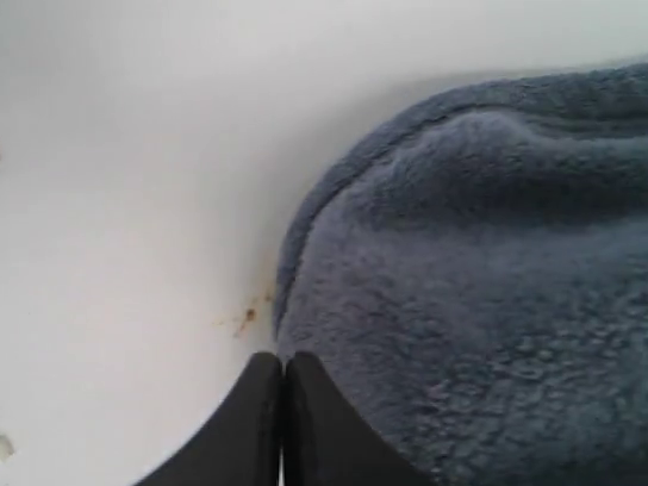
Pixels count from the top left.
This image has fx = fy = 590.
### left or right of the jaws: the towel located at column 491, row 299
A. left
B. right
B

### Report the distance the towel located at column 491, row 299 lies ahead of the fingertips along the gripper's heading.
2.3 centimetres

